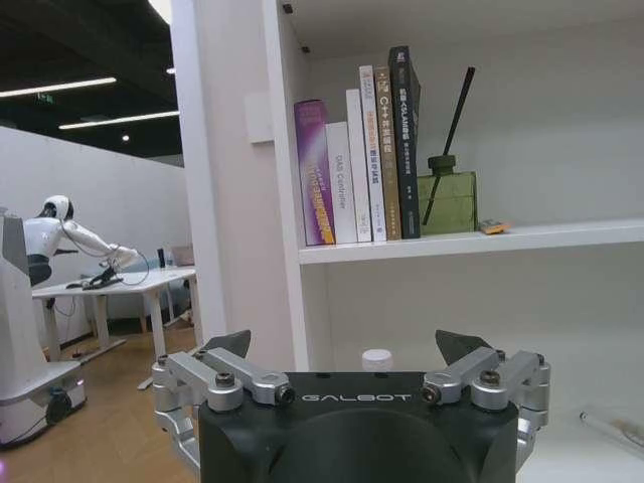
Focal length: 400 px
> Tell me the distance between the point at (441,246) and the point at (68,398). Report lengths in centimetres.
about 282.9cm
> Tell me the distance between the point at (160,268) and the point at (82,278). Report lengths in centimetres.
about 76.6cm
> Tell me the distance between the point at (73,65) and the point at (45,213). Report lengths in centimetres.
about 439.4cm
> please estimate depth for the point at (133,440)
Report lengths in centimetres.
about 217.1cm
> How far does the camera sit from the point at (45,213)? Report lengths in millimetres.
about 2634mm
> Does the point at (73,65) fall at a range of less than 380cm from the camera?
no
